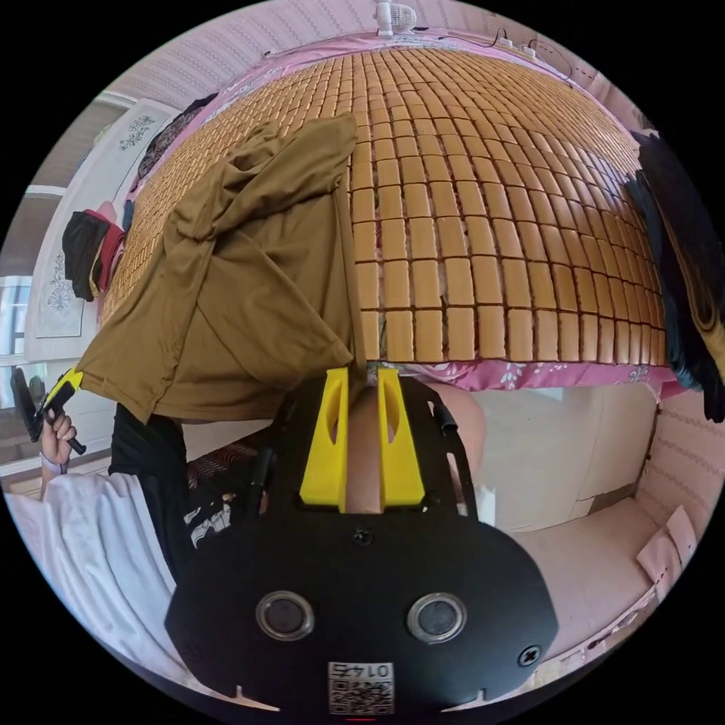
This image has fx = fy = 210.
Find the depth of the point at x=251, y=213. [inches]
roughly 7.1 in

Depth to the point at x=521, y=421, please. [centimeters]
roughly 63.5 cm

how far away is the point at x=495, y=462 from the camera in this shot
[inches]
roughly 26.0 in

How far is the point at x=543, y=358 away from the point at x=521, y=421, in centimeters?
roughly 67.8 cm

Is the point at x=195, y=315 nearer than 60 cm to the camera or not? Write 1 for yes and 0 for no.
1

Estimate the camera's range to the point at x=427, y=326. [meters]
roughly 0.165 m

